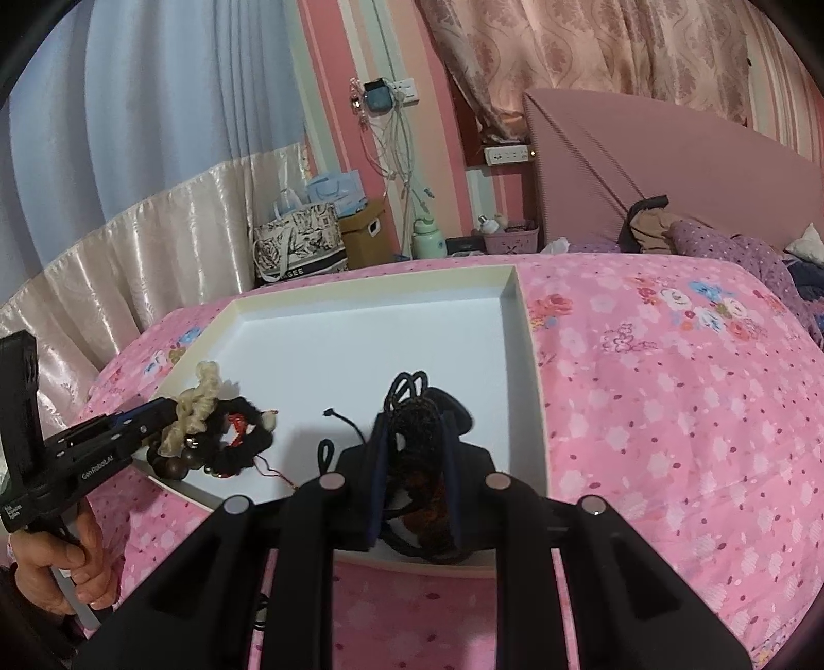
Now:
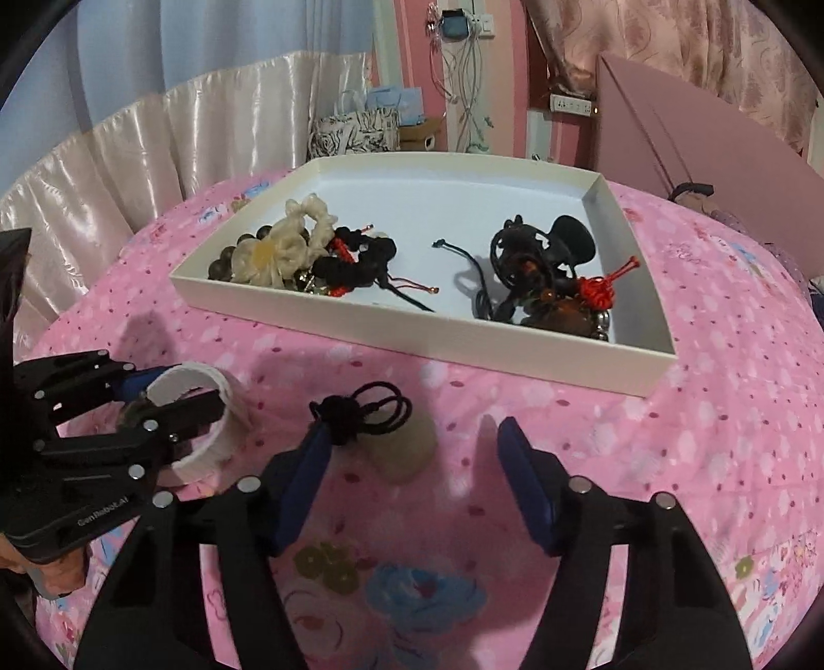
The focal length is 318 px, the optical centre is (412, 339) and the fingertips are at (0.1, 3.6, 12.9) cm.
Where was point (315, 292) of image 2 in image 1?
[210, 475]
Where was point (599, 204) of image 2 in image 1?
[517, 303]
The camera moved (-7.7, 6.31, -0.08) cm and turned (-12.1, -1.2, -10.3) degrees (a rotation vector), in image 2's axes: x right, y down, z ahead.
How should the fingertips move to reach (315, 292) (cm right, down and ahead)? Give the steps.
Match in image 1: (210, 475)
Lens distortion: too large to triangulate
Depth by eye ~ 19.0 cm
Right of the camera ~ -6.0 cm
Down from the camera ~ -2.9 cm
Offset = (right, down, depth) - fingertips = (-6.0, -2.9, 19.0) - (0.1, 3.6, 12.9) = (-6.1, -6.5, 6.1) cm
Would the fingertips close on that exact spot? no
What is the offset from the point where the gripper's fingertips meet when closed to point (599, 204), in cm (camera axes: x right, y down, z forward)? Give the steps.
Match in image 1: (517, 303)
Lens distortion: too large to triangulate
Depth by eye ~ 24.1 cm
Right of the camera ~ 17.5 cm
Down from the camera ~ -12.6 cm
Offset = (right, down, depth) - fingertips = (17.5, -12.6, 24.1) - (0.1, 3.6, 12.9) = (17.4, -16.2, 11.2) cm
Would the fingertips close on that exact spot? no
